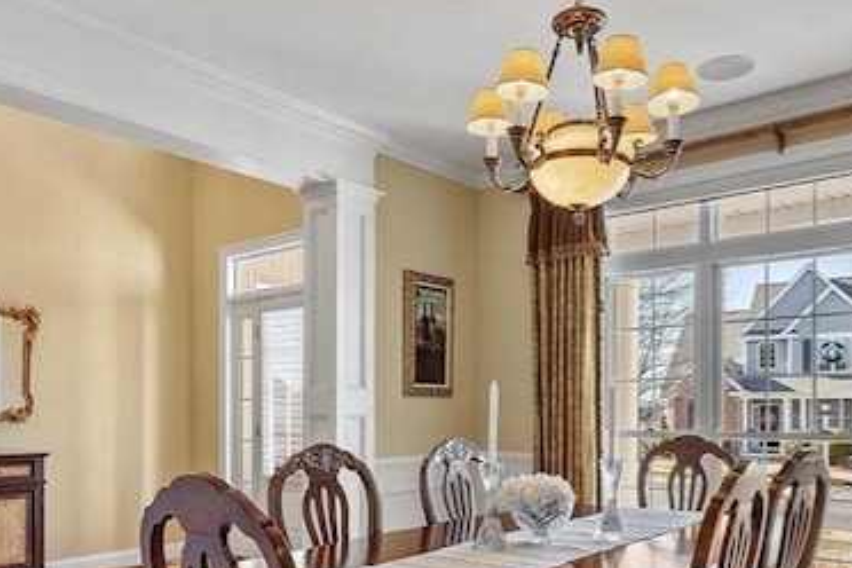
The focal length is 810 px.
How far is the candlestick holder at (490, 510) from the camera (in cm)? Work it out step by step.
Edge pixels: (491, 461), (490, 551)
Physical size ≈ 27.4 cm
Size in the image = √((491 - 490)² + (551 - 461)²) = 90 px
Depth = focal length × physical size / size in the image = 810 × 27.4 / 90 = 246.6 cm
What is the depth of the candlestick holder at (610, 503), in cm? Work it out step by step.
Edge pixels: (614, 456), (608, 540)
Physical size ≈ 28.4 cm
Size in the image = √((614 - 608)² + (540 - 456)²) = 84 px
Depth = focal length × physical size / size in the image = 810 × 28.4 / 84 = 273.9 cm
